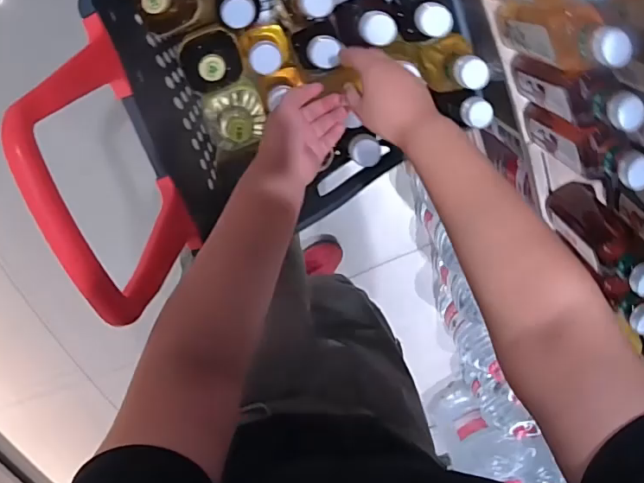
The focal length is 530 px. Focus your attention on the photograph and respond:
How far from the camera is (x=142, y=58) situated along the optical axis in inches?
23.50

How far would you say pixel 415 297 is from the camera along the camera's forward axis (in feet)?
4.904

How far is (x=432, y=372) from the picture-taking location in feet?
5.531

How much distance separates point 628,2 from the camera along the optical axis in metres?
0.492

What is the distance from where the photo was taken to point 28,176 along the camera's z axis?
35.6 cm

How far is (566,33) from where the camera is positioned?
20.43 inches

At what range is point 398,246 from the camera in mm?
1411

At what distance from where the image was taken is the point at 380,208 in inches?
52.55

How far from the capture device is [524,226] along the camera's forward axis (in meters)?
0.364
